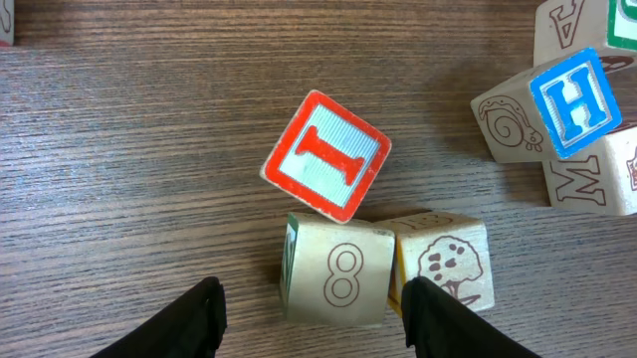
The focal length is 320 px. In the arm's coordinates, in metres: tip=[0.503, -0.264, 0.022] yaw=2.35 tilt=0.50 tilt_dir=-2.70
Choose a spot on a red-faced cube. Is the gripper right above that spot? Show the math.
Red-faced cube: pixel (325, 159)
Where the gripper would land: (316, 294)
Gap right in the picture ≈ 0.002 m
Gap up in the picture ≈ 0.040 m
Picture right, in the arm's axes = (cos(yaw), sin(yaw)) = (cos(2.35), sin(2.35)) = (-0.703, 0.711)
Picture up, in the arm's axes = (-sin(yaw), cos(yaw)) = (-0.711, -0.703)
Move = gap right × picture right + gap up × picture up = 0.002 × (-0.703, 0.711) + 0.040 × (-0.711, -0.703) = (-0.030, -0.027) m
New position = tip + move = (0.503, -0.264) + (-0.030, -0.027) = (0.473, -0.291) m
Distance to move = √((-0.030)² + (-0.027)²) = 0.040 m
Lined up (within 0.02 m)? 0.040 ≥ 0.02, so no
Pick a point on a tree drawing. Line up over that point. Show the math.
Tree drawing: pixel (450, 265)
Where the gripper would land: (316, 294)
Gap right in the picture ≈ 0.042 m
Gap up in the picture ≈ 0.007 m
Picture right, in the arm's axes = (cos(yaw), sin(yaw)) = (cos(2.35), sin(2.35)) = (-0.703, 0.711)
Picture up, in the arm's axes = (-sin(yaw), cos(yaw)) = (-0.711, -0.703)
Move = gap right × picture right + gap up × picture up = 0.042 × (-0.703, 0.711) + 0.007 × (-0.711, -0.703) = (-0.035, 0.025) m
New position = tip + move = (0.503, -0.264) + (-0.035, 0.025) = (0.468, -0.239) m
Distance to move = √((-0.035)² + 0.025²) = 0.043 m
Lined up to begin with (within 0.02 m)? 0.043 ≥ 0.02, so no
